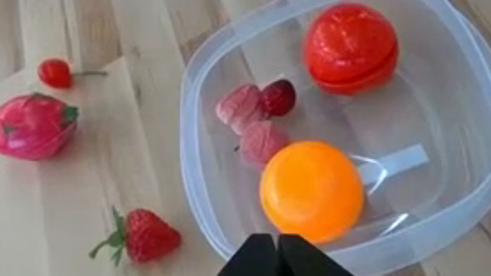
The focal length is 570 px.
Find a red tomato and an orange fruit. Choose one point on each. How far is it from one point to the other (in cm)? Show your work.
Red tomato: pixel (350, 46), depth ≈ 30.8 cm
Orange fruit: pixel (311, 188), depth ≈ 28.5 cm
Offset across the image ≈ 7.9 cm
Depth offset = 30.8 − 28.5 = 2.3 cm
Straight-line distance = √(offset across the image² + depth offset²) = √(7.9² + 2.3²) = 8.2 cm
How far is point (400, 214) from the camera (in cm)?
30.7
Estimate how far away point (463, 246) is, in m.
0.287
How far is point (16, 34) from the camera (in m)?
0.506
